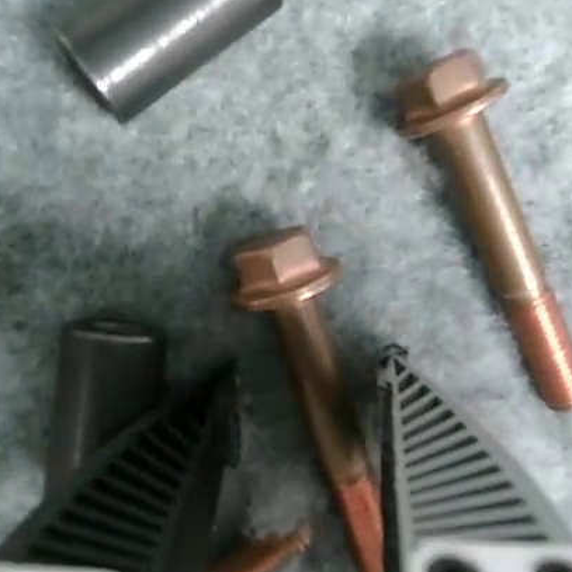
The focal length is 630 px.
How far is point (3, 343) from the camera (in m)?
0.111
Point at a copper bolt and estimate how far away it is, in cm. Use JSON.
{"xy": [281, 269], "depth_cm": 10.5}
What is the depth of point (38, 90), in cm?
10.8
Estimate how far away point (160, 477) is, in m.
0.099
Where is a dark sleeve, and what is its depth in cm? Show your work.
Location: (107, 374)
Opposite edges: (53, 402), (143, 413)
Size in pixels = √((143 - 53)² + (413 - 402)²) = 91 px
True size ≈ 1.5 cm
Depth = focal length × true size / size in pixels = 630 × 1.5 / 91 = 10.4 cm
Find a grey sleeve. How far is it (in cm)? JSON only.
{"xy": [170, 30], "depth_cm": 9.8}
